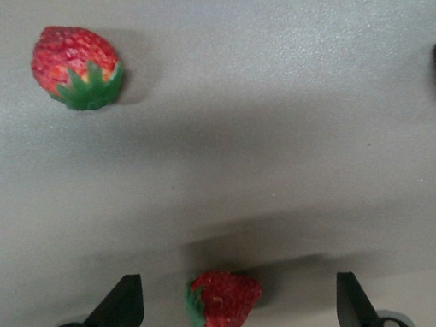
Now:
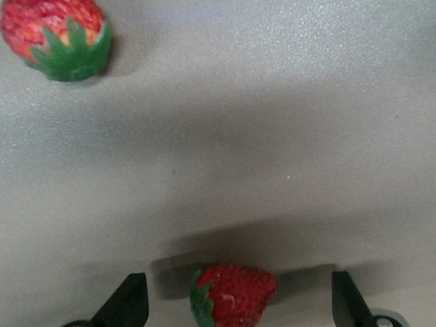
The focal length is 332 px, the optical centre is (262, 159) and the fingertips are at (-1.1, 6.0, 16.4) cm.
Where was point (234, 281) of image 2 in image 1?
[223, 286]
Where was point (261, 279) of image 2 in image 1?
[247, 284]
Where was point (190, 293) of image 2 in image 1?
[184, 293]
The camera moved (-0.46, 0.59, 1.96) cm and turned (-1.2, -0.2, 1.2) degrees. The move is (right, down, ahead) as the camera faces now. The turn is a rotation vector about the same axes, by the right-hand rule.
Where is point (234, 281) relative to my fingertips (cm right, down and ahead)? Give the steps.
Match in image 1: (223, 286)
Lens distortion: small
With the camera's turn undone = (223, 286) rotated by (1.2, 0.2, -1.2) degrees = (227, 279)
Parallax in x = 227 − 234 = -7 px, too small to triangulate
Estimated depth ≈ 13.9 cm
Right of the camera = (x − centre x) × depth / focal length = (234 − 262) × 13.9 / 332 = -1.2 cm
Down from the camera = (y − centre y) × depth / focal length = (281 − 159) × 13.9 / 332 = 5.1 cm
Offset = (right, down, depth) − fingertips = (-1.2, 5.1, 13.9) − (-1.1, 6.0, 16.4) = (-0.1, -0.9, -2.5) cm
Between the fingers? maybe
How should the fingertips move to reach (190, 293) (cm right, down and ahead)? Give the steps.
Match in image 1: (184, 293)
Lens distortion: small
With the camera's turn undone = (184, 293) rotated by (1.2, 0.2, -1.2) degrees = (189, 286)
Parallax in y = 286 − 293 = -7 px, too small to triangulate
Estimated depth ≈ 14.4 cm
Right of the camera = (x − centre x) × depth / focal length = (190 − 262) × 14.4 / 332 = -3.1 cm
Down from the camera = (y − centre y) × depth / focal length = (293 − 159) × 14.4 / 332 = 5.8 cm
Offset = (right, down, depth) − fingertips = (-3.1, 5.8, 14.4) − (-1.1, 6.0, 16.4) = (-2.0, -0.2, -2.0) cm
Between the fingers? maybe
